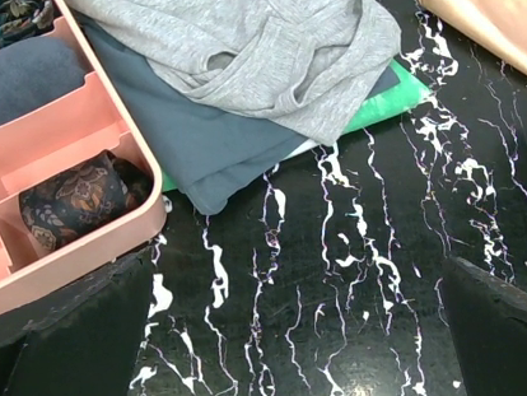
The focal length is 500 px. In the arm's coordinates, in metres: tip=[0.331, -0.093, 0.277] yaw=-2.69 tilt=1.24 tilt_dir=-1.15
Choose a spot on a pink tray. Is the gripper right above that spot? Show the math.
Pink tray: at (26, 278)
Where the gripper would land: (272, 348)
Offset right in the picture ~ -0.165 m
Offset up in the picture ~ 0.035 m
Picture right, in the arm's axes = (cos(yaw), sin(yaw)) = (cos(-2.69), sin(-2.69)) = (-0.900, -0.436)
Picture up, in the arm's axes = (-sin(yaw), cos(yaw)) = (0.436, -0.900)
Move = offset right * picture right + offset up * picture up = -0.165 * (-0.900, -0.436) + 0.035 * (0.436, -0.900) = (0.164, 0.040) m
New position = tip + move = (0.331, -0.093) + (0.164, 0.040) = (0.495, -0.053) m
Distance to move = sqrt(0.164**2 + 0.040**2) = 0.169 m
Lined up (within 0.02 m)? 0.169 >= 0.02, so no
